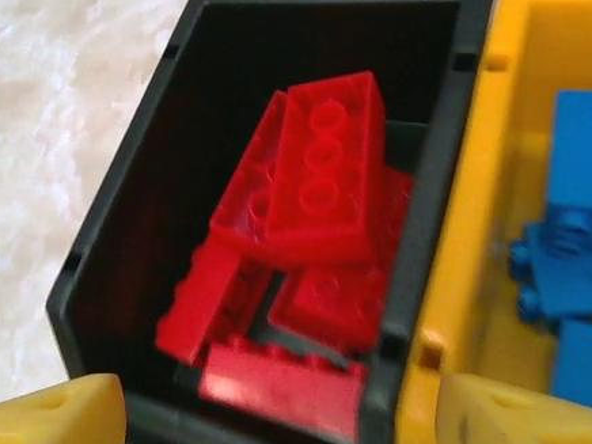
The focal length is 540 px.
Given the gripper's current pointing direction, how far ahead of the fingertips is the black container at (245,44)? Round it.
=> I'd say 0.17m.
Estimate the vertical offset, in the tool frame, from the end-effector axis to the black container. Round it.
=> Offset is 0.03m up.
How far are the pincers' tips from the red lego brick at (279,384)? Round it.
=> Looks like 0.09m.
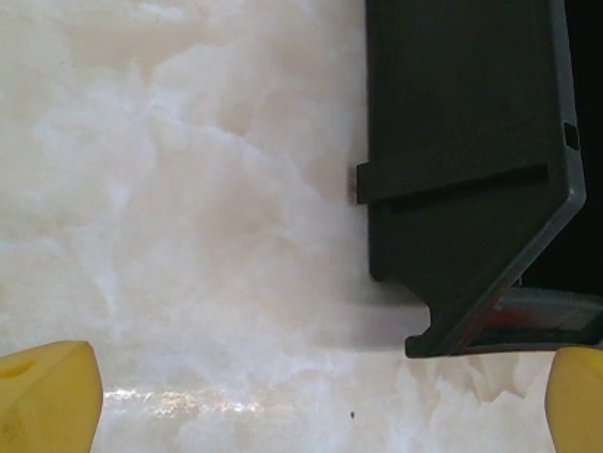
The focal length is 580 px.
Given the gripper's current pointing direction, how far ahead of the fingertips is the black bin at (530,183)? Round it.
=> I'd say 0.07m.
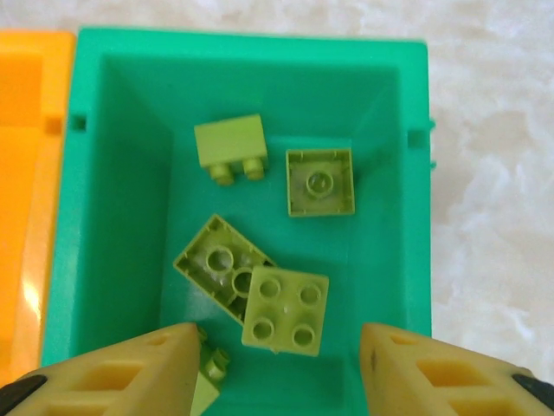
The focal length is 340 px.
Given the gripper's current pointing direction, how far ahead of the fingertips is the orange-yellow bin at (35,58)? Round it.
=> I'd say 0.06m.
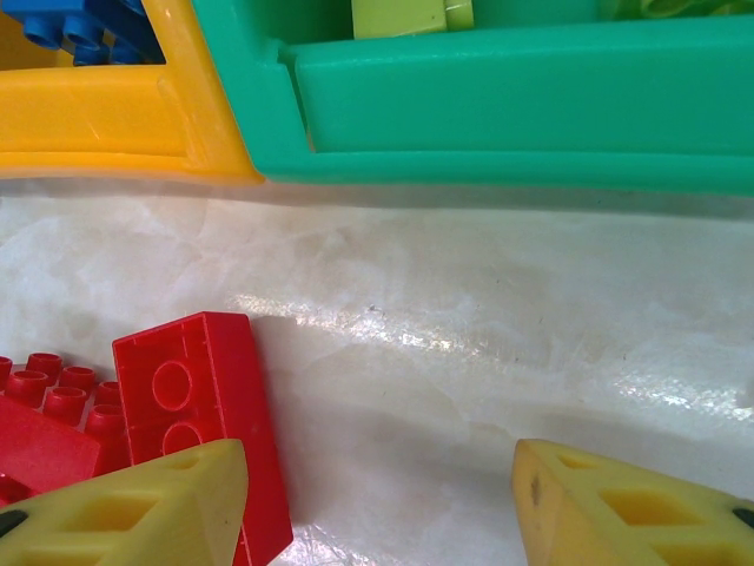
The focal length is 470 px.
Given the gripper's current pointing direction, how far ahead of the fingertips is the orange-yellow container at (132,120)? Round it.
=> I'd say 0.05m.
